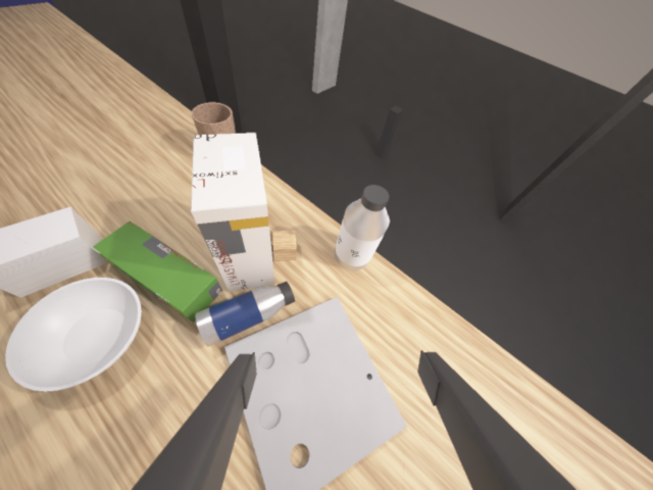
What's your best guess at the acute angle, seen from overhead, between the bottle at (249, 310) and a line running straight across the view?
About 28°
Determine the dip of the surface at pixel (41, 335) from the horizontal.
About 50°
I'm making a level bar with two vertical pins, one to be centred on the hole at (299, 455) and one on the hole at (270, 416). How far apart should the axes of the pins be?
About 47 millimetres
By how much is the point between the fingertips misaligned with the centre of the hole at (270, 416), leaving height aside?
About 48 millimetres
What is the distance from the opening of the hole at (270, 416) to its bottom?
About 3 millimetres
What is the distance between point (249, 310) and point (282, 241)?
About 109 millimetres
